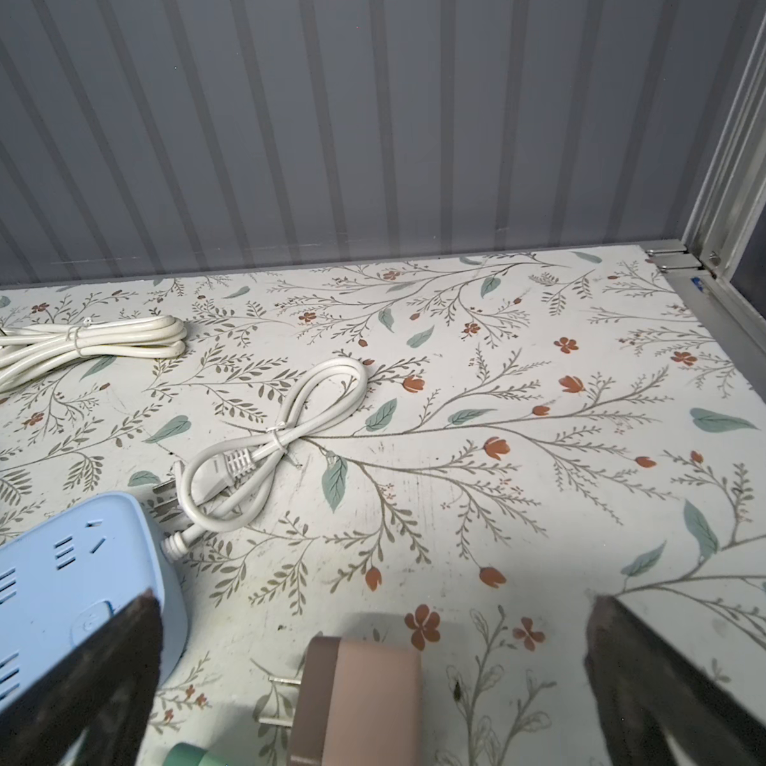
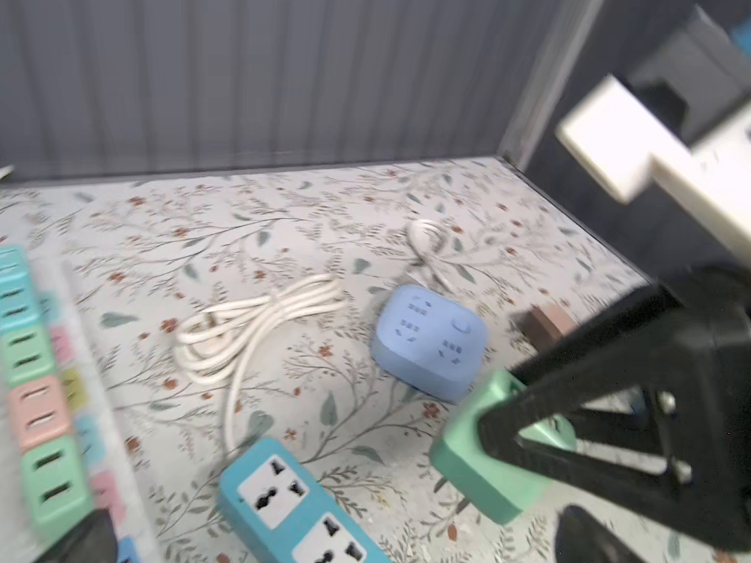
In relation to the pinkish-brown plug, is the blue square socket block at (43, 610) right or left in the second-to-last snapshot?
Left
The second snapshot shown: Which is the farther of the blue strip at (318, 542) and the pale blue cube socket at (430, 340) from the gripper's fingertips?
The pale blue cube socket
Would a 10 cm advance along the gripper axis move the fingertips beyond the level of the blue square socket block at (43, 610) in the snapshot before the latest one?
Yep
